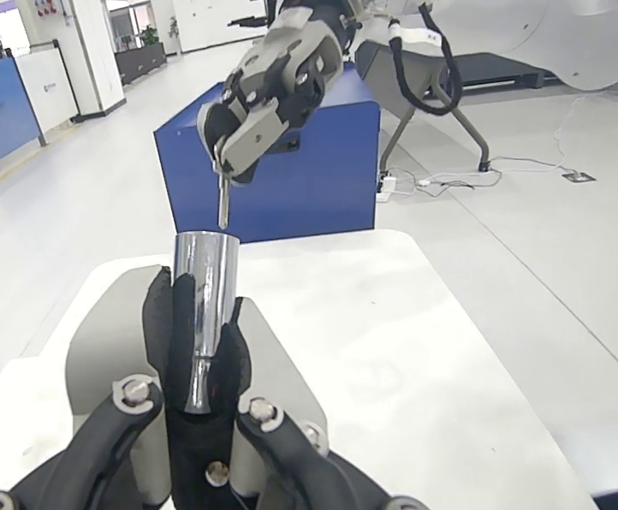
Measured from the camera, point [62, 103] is 5.38 metres away.
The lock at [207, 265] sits 0.12 metres from the camera.
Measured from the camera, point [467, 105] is 4.11 metres away.
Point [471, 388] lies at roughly 0.46 metres from the camera.
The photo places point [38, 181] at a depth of 3.46 metres.
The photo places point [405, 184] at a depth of 2.69 metres.
